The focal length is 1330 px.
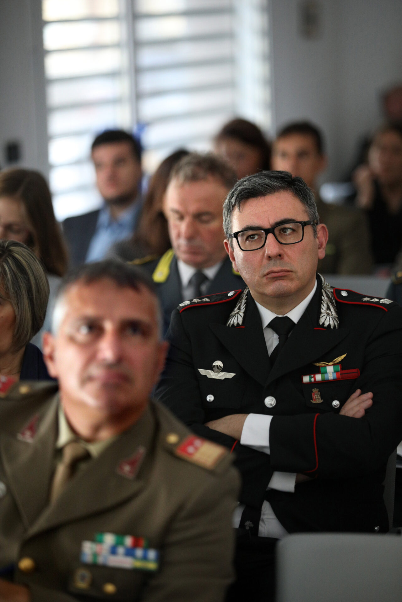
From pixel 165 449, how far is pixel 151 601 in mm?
324

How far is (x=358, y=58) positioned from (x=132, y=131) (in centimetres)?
614

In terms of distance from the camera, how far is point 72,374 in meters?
2.40

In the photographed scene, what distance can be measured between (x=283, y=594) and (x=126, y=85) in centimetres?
885

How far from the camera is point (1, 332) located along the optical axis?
3738mm

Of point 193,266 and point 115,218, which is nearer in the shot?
point 193,266

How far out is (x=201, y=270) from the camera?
5590 mm

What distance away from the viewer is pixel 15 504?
2484mm

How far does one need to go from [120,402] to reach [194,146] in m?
10.3

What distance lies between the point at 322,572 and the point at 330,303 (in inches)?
60.9

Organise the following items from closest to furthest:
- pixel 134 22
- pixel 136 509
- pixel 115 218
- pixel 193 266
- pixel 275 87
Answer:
pixel 136 509 → pixel 193 266 → pixel 115 218 → pixel 134 22 → pixel 275 87

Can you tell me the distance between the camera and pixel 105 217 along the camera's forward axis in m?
8.86

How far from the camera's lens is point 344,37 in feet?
51.7

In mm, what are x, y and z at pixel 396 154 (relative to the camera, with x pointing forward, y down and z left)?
(10992, -1214, -1618)

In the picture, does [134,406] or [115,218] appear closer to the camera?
[134,406]

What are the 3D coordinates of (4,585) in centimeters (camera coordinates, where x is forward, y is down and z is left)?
(233, 50, 35)

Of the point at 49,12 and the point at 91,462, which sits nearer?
the point at 91,462

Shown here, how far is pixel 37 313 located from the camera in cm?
388

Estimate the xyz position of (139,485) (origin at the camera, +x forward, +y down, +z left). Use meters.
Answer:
(2.40, 0.33, 0.11)

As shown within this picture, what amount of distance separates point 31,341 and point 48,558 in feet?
9.80

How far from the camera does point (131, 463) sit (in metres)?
2.44

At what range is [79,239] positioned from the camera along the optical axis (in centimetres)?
877

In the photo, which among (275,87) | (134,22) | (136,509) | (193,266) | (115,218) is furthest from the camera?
(275,87)
